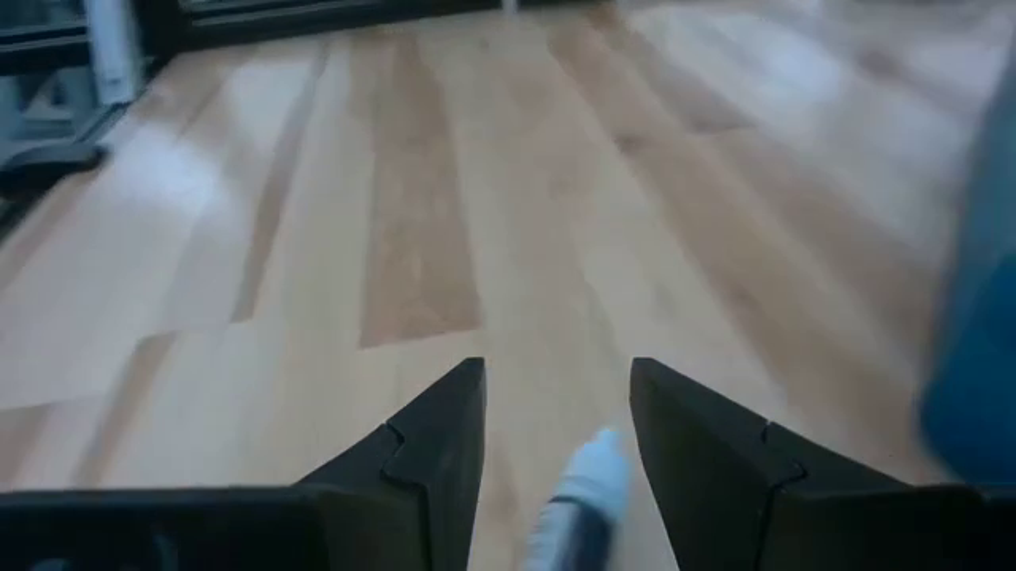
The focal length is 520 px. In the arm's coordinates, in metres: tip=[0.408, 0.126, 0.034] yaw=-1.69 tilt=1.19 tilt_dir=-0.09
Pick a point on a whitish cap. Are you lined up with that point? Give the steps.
Whitish cap: pixel (591, 467)
Going straight down, the gripper lands at: (557, 466)
Gap right in the picture ≈ 0.008 m
Gap up in the picture ≈ -0.002 m
Picture right, in the arm's axes = (cos(yaw), sin(yaw)) = (cos(-1.69), sin(-1.69)) = (-0.119, -0.993)
Picture up, in the arm's axes = (-sin(yaw), cos(yaw)) = (0.993, -0.119)
Move = gap right · picture right + gap up · picture up = 0.008 · (-0.119, -0.993) + (-0.002) · (0.993, -0.119) = (-0.003, -0.008) m
Goal = tip + move = (0.408, 0.126) + (-0.003, -0.008) = (0.405, 0.118) m
Distance to move = √((-0.003)² + (-0.008)²) = 0.009 m
Lined up (within 0.02 m)? 0.009 < 0.02, so yes
